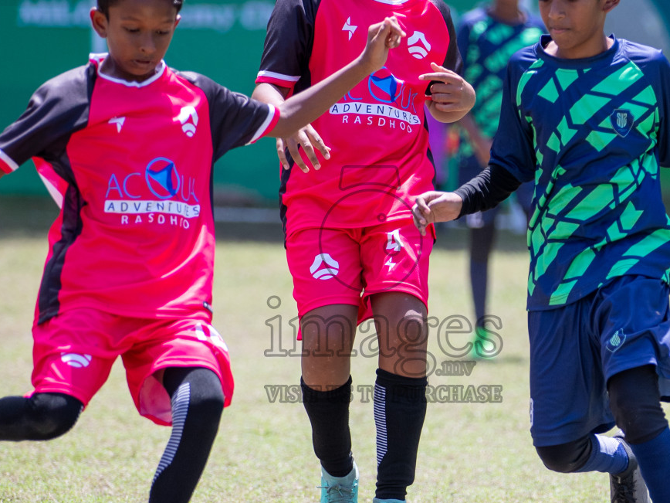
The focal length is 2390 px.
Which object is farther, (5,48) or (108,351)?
(5,48)

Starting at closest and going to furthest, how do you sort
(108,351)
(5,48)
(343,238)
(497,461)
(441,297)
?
1. (108,351)
2. (343,238)
3. (497,461)
4. (441,297)
5. (5,48)

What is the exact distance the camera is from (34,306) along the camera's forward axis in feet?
58.4

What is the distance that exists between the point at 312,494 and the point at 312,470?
74 cm

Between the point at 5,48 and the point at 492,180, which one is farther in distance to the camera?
the point at 5,48

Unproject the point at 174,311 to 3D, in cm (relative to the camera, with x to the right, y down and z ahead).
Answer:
(-45, 17, 668)

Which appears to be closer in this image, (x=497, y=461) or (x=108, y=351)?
(x=108, y=351)

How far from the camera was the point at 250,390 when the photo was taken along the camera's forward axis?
13.1 metres

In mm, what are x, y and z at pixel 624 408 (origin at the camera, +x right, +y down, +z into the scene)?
(835, 451, 6858)

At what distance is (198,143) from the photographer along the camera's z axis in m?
6.84

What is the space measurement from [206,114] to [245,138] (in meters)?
0.16

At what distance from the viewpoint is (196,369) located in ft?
21.6

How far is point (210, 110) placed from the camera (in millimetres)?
6937

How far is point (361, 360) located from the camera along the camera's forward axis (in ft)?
48.3

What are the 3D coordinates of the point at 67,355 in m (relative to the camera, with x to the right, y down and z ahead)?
(-0.73, 0.28, 6.52)

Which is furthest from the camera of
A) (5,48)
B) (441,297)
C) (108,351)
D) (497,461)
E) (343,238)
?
(5,48)

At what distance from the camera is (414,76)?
313 inches

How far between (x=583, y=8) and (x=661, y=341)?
3.52 ft

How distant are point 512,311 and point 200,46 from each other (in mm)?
11916

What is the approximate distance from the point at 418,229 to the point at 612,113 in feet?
2.97

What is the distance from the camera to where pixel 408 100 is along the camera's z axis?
796cm

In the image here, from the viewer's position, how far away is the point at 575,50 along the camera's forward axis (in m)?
7.41

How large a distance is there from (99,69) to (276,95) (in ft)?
2.75
